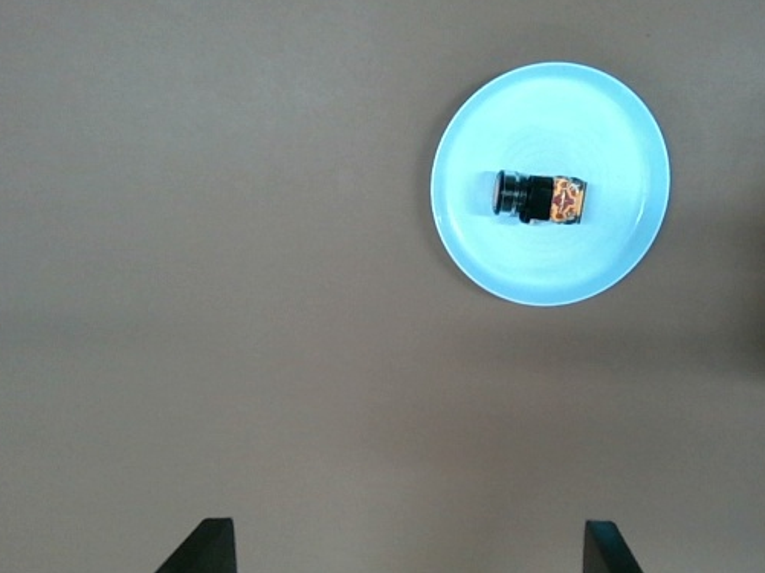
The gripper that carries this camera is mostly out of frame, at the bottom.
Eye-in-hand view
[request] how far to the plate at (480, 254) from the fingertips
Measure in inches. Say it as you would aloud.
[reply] Fourteen inches.
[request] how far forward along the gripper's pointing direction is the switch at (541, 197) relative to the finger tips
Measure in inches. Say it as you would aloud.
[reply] Twelve inches.
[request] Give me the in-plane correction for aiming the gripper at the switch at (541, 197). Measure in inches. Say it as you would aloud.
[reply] Right three inches, then up five inches.
